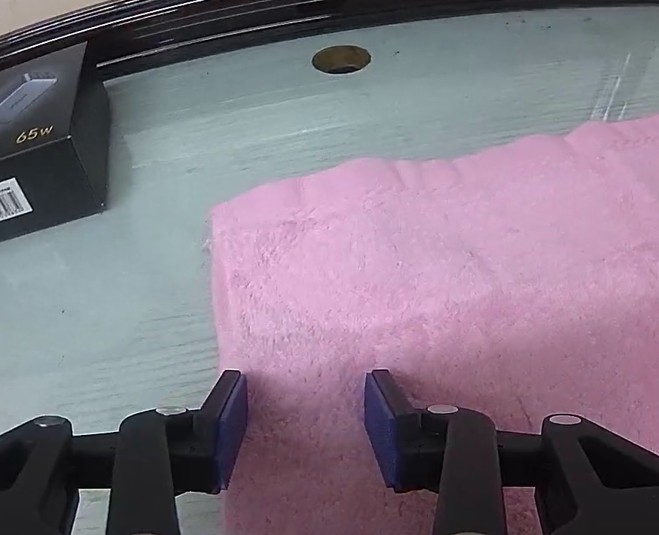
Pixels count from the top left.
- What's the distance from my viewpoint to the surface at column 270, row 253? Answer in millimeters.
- Roughly 201 millimeters.
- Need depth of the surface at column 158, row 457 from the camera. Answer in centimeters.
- The camera is 8.6 centimeters from the surface at column 158, row 457.
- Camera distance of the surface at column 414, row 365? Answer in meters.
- Estimated at 0.164 meters.
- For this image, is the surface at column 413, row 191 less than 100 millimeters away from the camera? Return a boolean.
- False
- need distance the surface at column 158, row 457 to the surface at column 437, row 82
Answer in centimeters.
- Close to 27.4 centimeters.
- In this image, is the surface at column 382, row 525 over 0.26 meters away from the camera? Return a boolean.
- False
